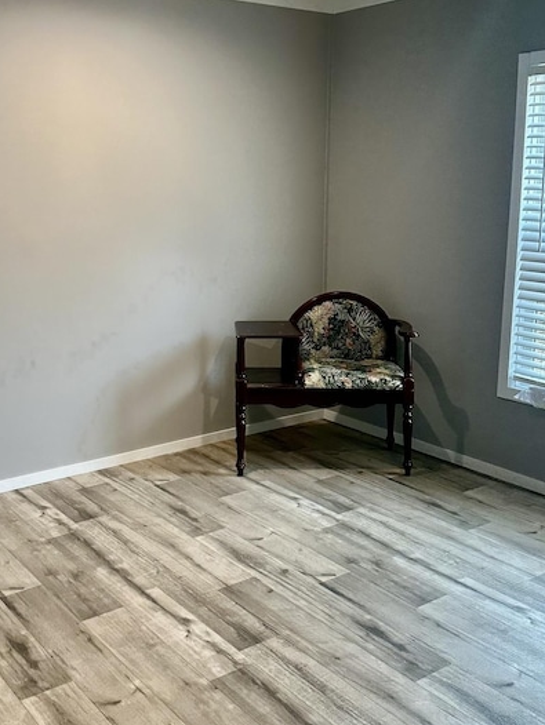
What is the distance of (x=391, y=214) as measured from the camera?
15.0ft

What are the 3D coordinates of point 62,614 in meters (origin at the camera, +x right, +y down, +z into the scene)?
(-0.74, 0.89, 2.85)

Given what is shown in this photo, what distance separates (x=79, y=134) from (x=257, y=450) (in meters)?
1.95

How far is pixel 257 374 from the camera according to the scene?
4.39m

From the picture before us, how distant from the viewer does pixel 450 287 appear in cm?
433

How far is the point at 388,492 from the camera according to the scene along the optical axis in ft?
13.1

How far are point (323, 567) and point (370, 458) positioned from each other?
4.34 feet

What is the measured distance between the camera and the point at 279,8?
448 centimetres

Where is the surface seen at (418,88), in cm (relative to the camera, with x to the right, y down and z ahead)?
(78, -146, 431)

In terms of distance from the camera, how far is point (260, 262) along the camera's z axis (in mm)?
4684

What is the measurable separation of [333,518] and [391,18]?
8.85ft

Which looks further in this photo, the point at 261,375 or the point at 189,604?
the point at 261,375

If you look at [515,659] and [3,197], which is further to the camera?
[3,197]

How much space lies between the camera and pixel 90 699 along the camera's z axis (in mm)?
2402

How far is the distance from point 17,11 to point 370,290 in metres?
2.41

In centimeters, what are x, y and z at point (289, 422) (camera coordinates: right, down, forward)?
(10, 37, 504)

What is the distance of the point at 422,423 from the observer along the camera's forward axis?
4579 mm

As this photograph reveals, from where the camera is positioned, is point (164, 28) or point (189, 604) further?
point (164, 28)

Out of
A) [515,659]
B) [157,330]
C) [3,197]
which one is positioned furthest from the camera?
[157,330]

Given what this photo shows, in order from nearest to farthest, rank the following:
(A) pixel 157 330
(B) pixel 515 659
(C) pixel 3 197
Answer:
(B) pixel 515 659 < (C) pixel 3 197 < (A) pixel 157 330

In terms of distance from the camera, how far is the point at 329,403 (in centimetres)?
414

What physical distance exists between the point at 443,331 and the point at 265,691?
8.01 feet

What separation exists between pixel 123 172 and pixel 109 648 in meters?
2.35
